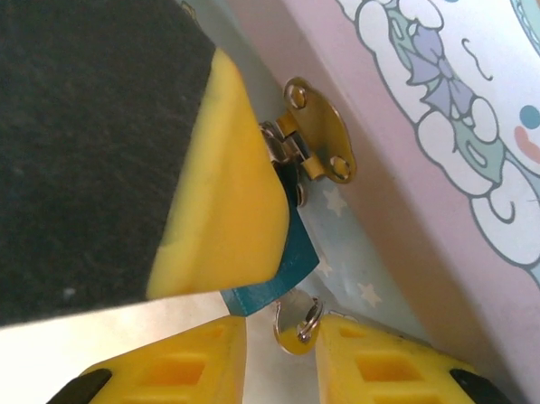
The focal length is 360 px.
Question: Distance the end effector must still advance to draw level with the metal hasp at (308, 136)?
Answer: Approx. 0.6 cm

Question: Can you confirm the jaws are lined up with the metal hasp at (308, 136) to within 2.4 cm? (Y/N)
Answer: N

